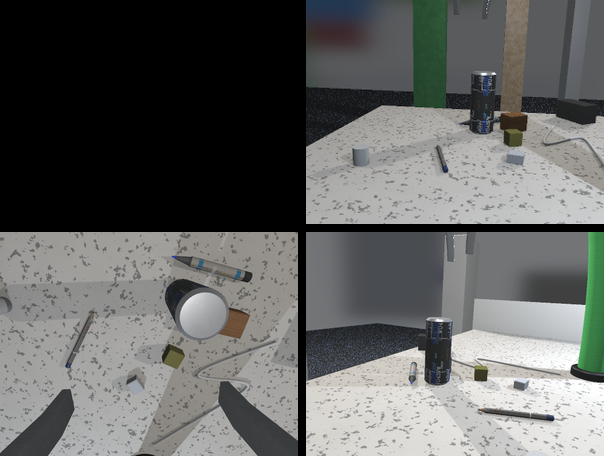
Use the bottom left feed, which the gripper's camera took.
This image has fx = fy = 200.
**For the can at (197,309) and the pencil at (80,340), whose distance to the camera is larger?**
the pencil

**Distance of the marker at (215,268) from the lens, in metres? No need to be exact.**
0.29 m

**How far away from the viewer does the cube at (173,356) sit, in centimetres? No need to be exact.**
33 cm

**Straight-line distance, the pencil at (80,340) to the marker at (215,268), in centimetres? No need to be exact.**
24 cm

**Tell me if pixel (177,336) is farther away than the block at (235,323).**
yes

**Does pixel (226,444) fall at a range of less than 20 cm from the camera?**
no

